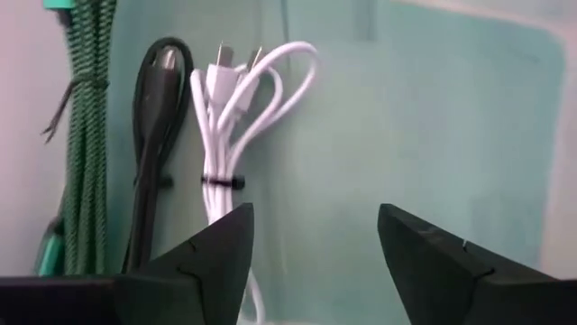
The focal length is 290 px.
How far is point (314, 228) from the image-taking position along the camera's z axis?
0.466 feet

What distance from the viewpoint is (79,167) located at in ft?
0.377

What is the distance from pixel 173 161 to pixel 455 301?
119 mm

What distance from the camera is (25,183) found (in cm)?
13.2

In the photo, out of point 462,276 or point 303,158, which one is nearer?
point 462,276

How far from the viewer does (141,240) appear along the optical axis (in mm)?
126

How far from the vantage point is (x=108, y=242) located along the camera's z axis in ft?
0.438

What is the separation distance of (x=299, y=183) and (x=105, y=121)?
0.287 feet

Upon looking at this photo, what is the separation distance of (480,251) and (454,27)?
126 millimetres

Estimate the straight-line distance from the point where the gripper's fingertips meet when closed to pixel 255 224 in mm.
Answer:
42

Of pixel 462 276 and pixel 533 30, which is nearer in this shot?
pixel 462 276

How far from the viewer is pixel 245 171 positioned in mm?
139

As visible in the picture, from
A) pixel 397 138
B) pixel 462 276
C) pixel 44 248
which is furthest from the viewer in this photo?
pixel 397 138

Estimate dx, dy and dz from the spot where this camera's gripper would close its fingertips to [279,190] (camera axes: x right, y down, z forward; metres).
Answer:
(-0.016, -0.007, 0.031)

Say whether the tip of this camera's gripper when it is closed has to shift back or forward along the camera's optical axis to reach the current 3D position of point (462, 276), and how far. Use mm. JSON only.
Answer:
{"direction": "back", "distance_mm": 47}

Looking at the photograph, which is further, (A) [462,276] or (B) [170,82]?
(B) [170,82]

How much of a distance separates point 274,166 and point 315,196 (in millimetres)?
24

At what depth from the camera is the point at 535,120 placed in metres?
0.150

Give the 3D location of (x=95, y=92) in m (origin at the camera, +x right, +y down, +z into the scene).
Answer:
(-0.077, -0.028, 0.113)

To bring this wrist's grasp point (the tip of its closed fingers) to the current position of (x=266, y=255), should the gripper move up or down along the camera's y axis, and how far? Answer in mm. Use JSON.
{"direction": "down", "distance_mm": 24}

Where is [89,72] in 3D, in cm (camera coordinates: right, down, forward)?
(-7.8, -3.6, 11.1)

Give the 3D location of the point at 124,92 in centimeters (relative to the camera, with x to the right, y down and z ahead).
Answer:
(-7.8, -3.4, 13.6)

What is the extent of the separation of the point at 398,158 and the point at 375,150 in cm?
1.3

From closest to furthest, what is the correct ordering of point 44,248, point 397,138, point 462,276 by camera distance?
1. point 462,276
2. point 44,248
3. point 397,138

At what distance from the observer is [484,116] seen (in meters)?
0.148

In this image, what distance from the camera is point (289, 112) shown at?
0.141 meters

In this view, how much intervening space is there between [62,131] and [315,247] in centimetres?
13.1
